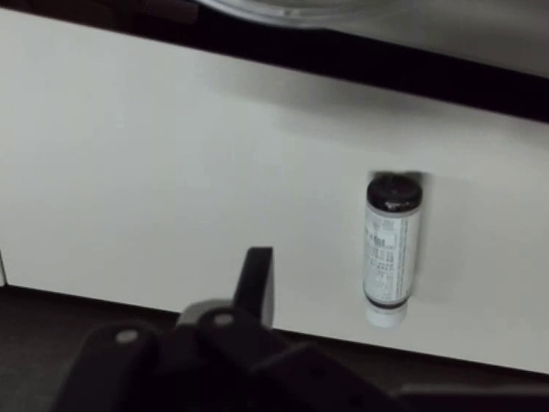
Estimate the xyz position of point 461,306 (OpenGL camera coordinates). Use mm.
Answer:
(101, -54, -285)

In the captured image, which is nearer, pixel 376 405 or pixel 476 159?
pixel 376 405

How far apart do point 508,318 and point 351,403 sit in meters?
0.236

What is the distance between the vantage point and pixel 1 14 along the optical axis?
8.52 inches

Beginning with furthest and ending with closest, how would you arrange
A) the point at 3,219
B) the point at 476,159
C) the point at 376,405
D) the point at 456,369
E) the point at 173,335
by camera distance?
the point at 456,369 → the point at 3,219 → the point at 476,159 → the point at 173,335 → the point at 376,405

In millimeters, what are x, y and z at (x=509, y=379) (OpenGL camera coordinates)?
(142, -105, -318)

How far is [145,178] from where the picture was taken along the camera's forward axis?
25.6cm

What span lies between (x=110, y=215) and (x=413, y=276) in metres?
0.154

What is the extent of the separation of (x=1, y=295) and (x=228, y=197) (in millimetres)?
162

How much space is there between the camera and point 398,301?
25.6cm

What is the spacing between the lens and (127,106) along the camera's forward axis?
23.4 centimetres

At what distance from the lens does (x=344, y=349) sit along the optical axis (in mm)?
320

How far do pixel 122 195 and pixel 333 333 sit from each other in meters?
0.138

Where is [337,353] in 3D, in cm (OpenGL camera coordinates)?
(3.8, -8.7, -32.0)

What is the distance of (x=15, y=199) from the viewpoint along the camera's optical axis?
271 mm

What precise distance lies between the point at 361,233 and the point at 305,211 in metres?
0.030

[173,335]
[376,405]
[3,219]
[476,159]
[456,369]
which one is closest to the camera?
[376,405]

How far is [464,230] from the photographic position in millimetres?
255

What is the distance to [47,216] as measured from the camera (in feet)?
0.905

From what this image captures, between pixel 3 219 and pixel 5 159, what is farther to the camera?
pixel 3 219

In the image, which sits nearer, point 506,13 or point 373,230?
point 506,13

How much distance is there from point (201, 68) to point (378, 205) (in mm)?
91

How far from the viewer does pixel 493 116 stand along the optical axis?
21.8 cm
